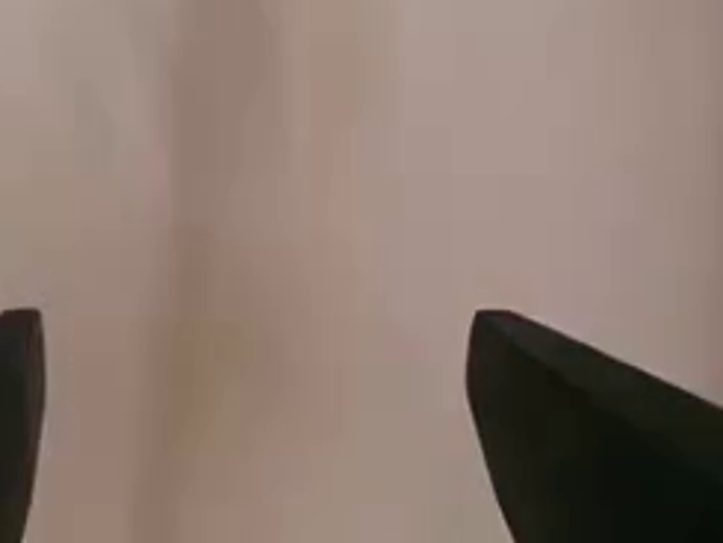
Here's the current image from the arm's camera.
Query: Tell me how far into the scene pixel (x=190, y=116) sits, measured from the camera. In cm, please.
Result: 21 cm.
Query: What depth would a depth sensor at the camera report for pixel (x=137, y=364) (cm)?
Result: 21 cm.
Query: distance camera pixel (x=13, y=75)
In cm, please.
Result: 20 cm.
